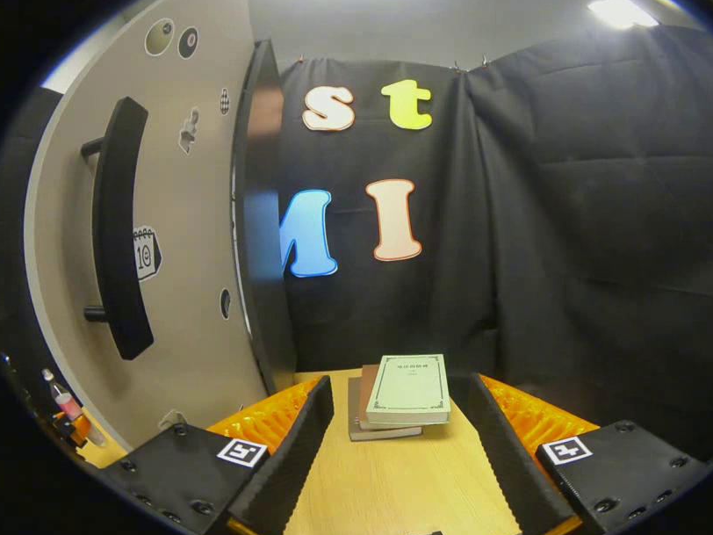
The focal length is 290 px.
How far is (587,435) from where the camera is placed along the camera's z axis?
0.05m

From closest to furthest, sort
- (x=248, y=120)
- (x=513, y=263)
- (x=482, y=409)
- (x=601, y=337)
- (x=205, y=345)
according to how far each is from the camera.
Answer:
(x=482, y=409), (x=205, y=345), (x=248, y=120), (x=601, y=337), (x=513, y=263)

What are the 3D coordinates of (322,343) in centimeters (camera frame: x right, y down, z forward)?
(-12.1, 29.1, 92.4)

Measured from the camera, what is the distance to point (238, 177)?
37.5cm

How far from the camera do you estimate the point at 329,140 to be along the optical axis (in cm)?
89.9

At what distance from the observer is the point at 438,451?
431 mm

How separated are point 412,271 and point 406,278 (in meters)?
0.03

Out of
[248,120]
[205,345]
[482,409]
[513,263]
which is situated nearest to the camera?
[482,409]

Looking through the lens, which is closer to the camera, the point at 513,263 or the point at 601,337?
the point at 601,337

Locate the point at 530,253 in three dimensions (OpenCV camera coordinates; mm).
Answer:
(530, -47, 737)

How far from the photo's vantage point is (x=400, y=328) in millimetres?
933

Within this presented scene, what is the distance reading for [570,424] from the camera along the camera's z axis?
68mm

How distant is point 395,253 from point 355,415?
0.58m

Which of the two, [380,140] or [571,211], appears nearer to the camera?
[571,211]

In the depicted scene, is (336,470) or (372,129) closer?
(336,470)

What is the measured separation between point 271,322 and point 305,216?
1.598 feet

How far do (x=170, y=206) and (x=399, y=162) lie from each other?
33.01 inches

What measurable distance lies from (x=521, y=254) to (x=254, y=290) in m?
0.75

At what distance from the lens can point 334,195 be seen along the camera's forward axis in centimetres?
90.5

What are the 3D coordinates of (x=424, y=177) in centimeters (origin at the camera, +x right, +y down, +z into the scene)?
(23.0, -35.5, 90.7)

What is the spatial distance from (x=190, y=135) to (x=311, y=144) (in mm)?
737

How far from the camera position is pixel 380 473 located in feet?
1.30

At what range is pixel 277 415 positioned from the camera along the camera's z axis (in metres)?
0.10
